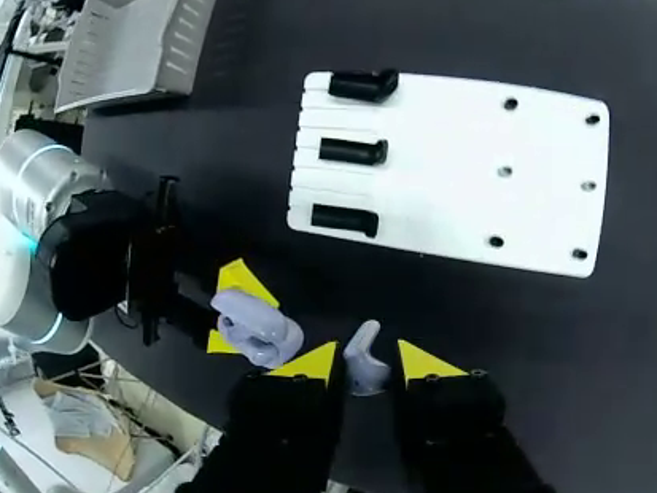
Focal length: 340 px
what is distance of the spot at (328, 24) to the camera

~301 millimeters

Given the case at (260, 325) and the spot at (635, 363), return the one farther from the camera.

The spot at (635, 363)

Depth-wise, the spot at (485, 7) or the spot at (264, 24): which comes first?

The spot at (485, 7)

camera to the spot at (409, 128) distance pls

~280 millimeters

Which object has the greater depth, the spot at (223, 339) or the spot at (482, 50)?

The spot at (482, 50)

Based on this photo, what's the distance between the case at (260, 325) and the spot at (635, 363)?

~361 millimeters

